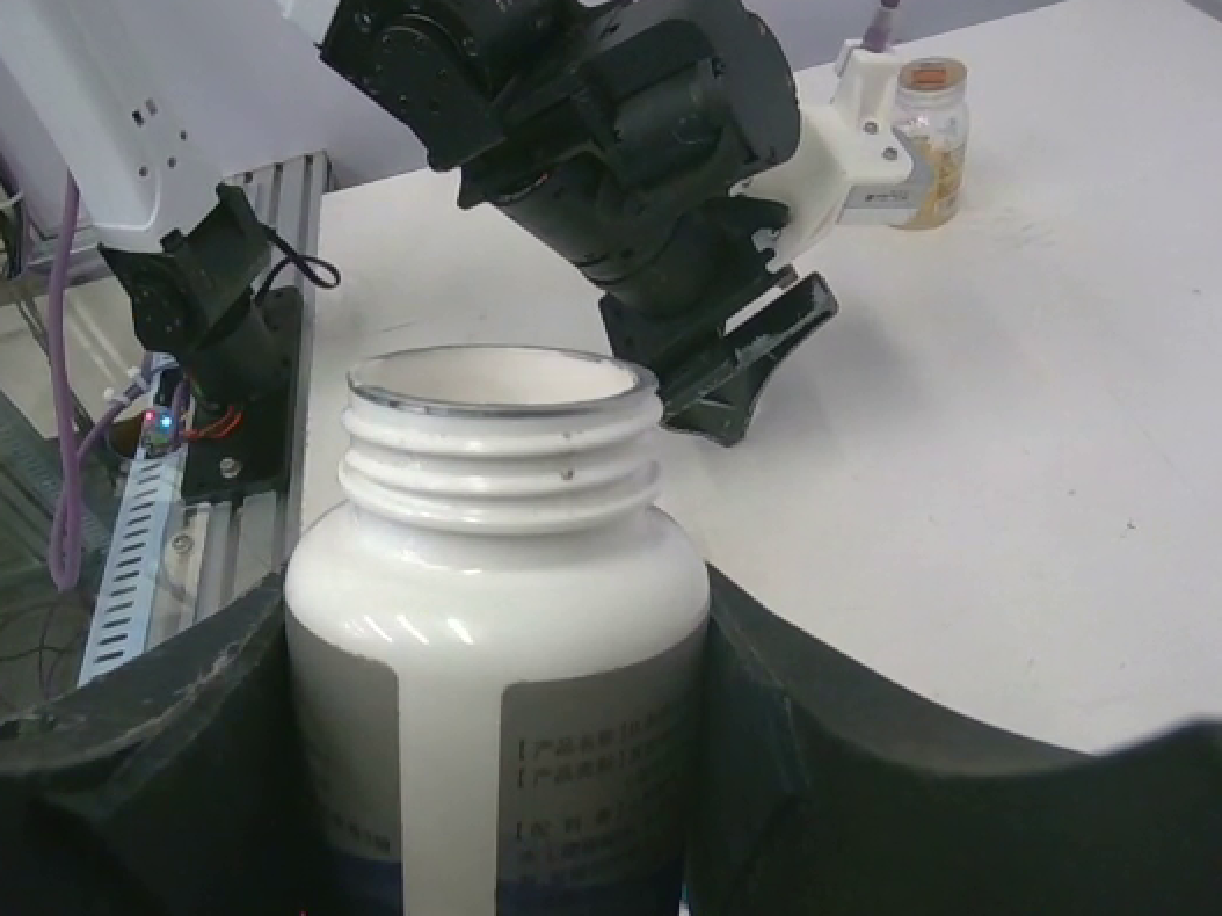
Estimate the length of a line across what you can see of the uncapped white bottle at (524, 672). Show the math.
Actual span ≈ 4.6 cm
Endpoints: (291, 672), (699, 672)
Apparent span = 699 - 291 = 408 px
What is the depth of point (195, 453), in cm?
59.1
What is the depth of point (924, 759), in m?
0.061
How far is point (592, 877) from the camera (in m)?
0.097
